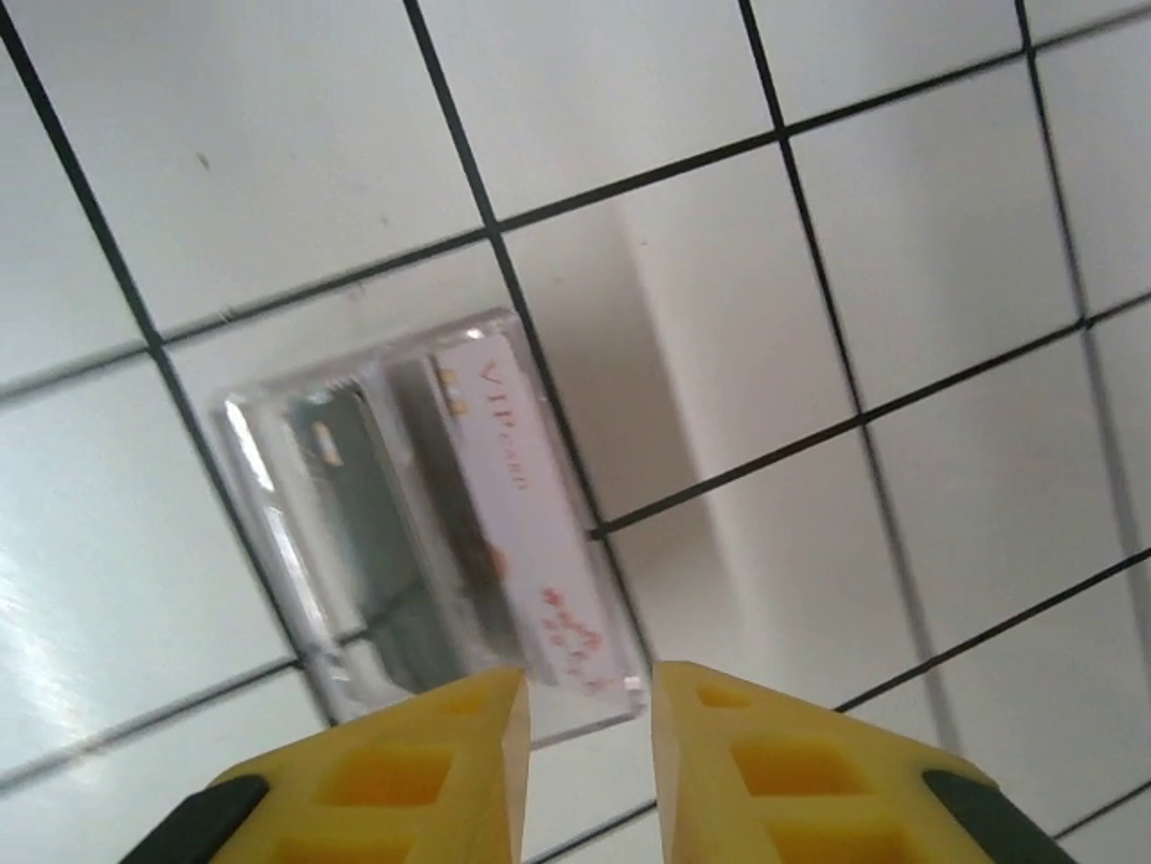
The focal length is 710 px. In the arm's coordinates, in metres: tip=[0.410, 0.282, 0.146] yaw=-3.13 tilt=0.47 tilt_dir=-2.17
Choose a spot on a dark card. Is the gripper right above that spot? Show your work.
Dark card: pixel (360, 522)
Where the gripper would land: (487, 547)
Offset right in the picture ≈ -0.031 m
Offset up in the picture ≈ 0.006 m
Picture right, in the arm's axes = (cos(yaw), sin(yaw)) = (cos(-3.13), sin(-3.13)) = (-1.000, -0.012)
Picture up, in the arm's axes = (-sin(yaw), cos(yaw)) = (0.012, -1.000)
Move = offset right · picture right + offset up · picture up = -0.031 · (-1.000, -0.012) + 0.006 · (0.012, -1.000) = (0.031, -0.006) m
Target = tip + move = (0.410, 0.282) + (0.031, -0.006) = (0.441, 0.276) m
Distance to move = √(0.031² + (-0.006)²) = 0.032 m
Lined up (within 0.02 m)? 0.032 ≥ 0.02, so no
